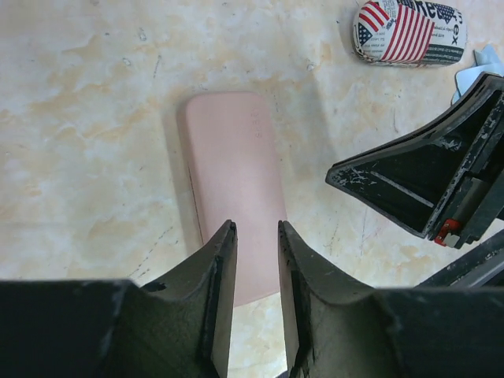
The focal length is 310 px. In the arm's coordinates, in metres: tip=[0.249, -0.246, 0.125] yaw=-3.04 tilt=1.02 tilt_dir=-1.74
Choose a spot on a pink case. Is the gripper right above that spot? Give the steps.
Pink case: pixel (228, 137)
Going straight down, the gripper lands at: (208, 224)
Gap right in the image ~ 0.014 m
Gap up in the image ~ 0.070 m
Image right, in the arm's axes = (cos(yaw), sin(yaw)) = (cos(-3.04), sin(-3.04)) = (-0.995, -0.101)
Image up, in the arm's axes = (-sin(yaw), cos(yaw)) = (0.101, -0.995)
Move = gap right * image right + gap up * image up = 0.014 * (-0.995, -0.101) + 0.070 * (0.101, -0.995) = (-0.007, -0.071) m
New position = tip + move = (0.249, -0.246) + (-0.007, -0.071) = (0.242, -0.317) m
Length of the move = sqrt((-0.007)**2 + (-0.071)**2) = 0.071 m
Lined up (within 0.02 m)? 0.071 >= 0.02, so no
